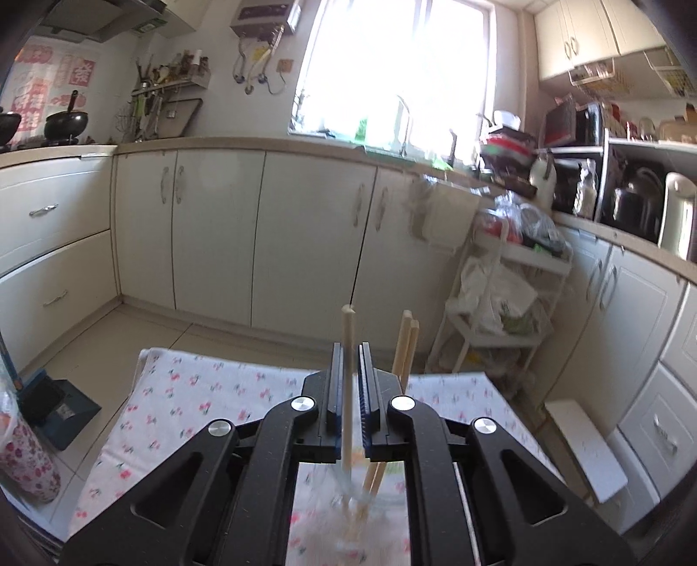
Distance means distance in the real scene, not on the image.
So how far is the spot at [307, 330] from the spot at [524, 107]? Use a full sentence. In the real scene, the spot at [307, 330] and the spot at [524, 107] are separated by 1715 mm, point to point.
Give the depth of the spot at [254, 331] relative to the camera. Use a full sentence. The z-distance from the camera to the spot at [254, 331] is 1041 mm.
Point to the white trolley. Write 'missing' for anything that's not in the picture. [505, 296]
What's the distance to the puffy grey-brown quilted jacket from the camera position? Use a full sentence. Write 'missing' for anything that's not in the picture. missing
